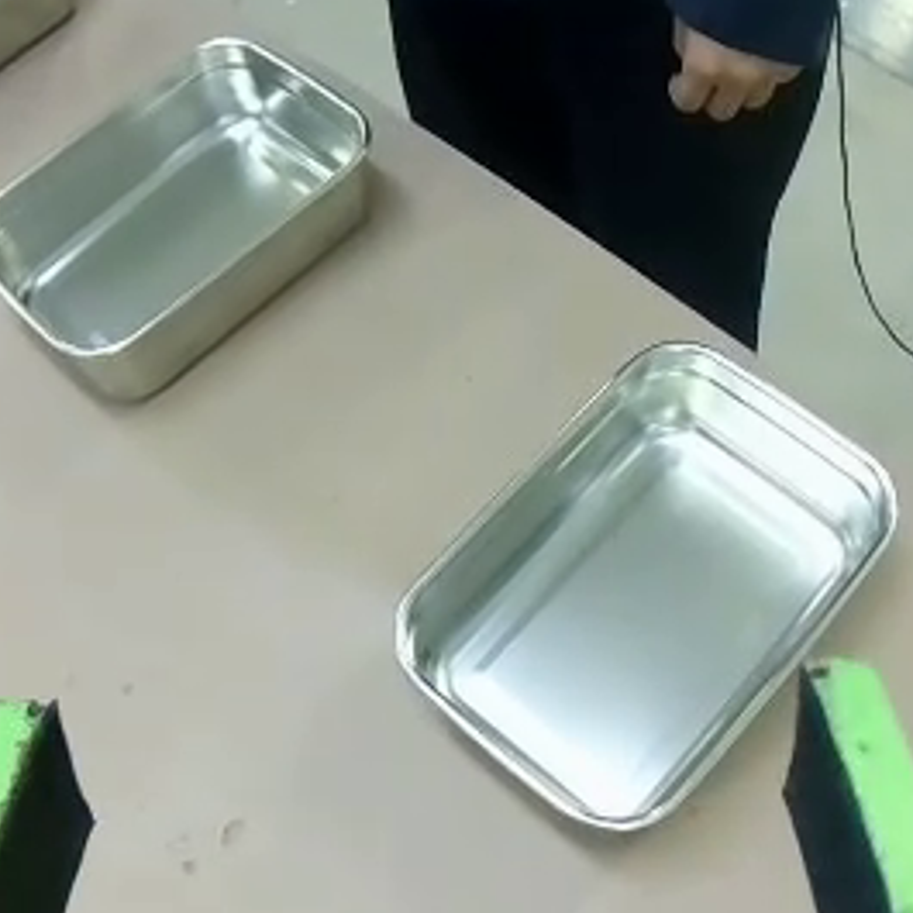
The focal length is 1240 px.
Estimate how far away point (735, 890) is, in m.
0.440
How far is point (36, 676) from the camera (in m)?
0.515
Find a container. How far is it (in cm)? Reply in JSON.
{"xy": [642, 590], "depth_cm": 50.5}
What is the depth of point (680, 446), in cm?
53.1
